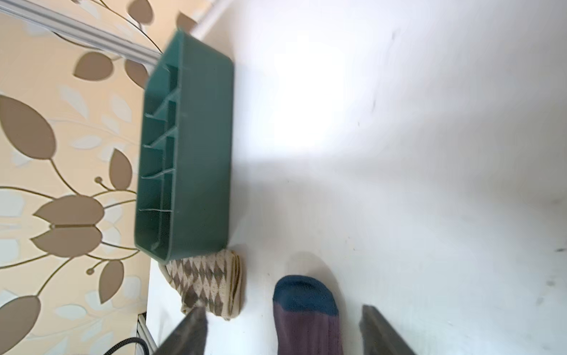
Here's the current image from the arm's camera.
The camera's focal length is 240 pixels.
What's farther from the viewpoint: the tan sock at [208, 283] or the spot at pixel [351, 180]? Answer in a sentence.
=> Of the tan sock at [208, 283] and the spot at pixel [351, 180], the one sitting further away is the tan sock at [208, 283].
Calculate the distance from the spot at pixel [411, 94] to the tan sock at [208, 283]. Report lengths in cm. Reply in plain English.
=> Straight-line distance, the spot at pixel [411, 94] to the tan sock at [208, 283]: 35.4 cm.
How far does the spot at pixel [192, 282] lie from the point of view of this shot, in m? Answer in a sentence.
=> The range from the camera to the spot at pixel [192, 282] is 0.416 m.
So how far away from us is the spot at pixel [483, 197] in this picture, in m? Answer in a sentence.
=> Along the camera's viewing axis, the spot at pixel [483, 197] is 0.141 m out.
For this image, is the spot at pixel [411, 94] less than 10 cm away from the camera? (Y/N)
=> N
